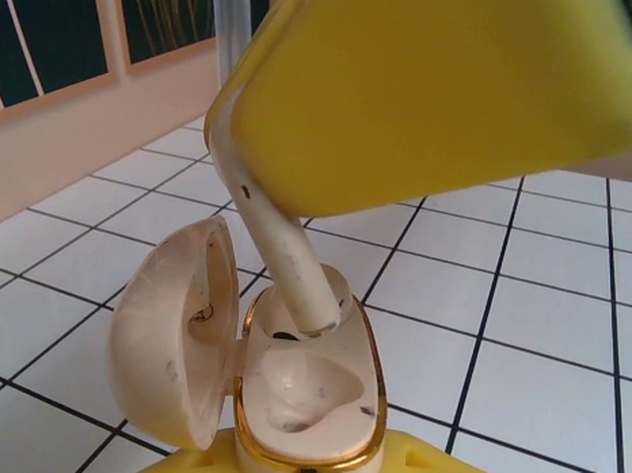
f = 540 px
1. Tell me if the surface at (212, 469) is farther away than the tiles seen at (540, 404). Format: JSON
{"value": false}
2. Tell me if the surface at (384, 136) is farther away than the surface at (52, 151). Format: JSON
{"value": false}
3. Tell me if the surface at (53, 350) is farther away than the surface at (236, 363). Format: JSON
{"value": true}
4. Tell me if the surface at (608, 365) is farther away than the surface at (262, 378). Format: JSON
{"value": true}
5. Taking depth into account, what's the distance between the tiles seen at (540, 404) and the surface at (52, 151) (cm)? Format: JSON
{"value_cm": 56.5}
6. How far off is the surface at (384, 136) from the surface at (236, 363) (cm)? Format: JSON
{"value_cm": 4.7}
